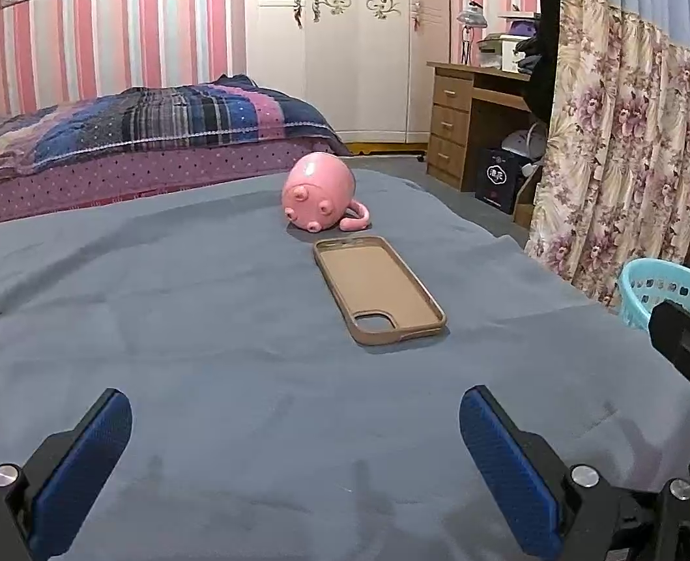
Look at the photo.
Seen from the camera, of the point at <525, 507> and the point at <150, 230> the further one is the point at <150, 230>.
Along the camera's viewing axis, the point at <263, 266> is 36.7 cm out.
Of the point at <75, 380> and the point at <57, 521>, the more distant from the viewpoint is the point at <75, 380>.
From the look of it, the point at <250, 303> is 31.5 cm from the camera.
The range from the camera to the point at <47, 28> is 196.1 cm.
The direct distance between the point at <525, 507> and the point at <263, 266> works out to 32.4 cm.
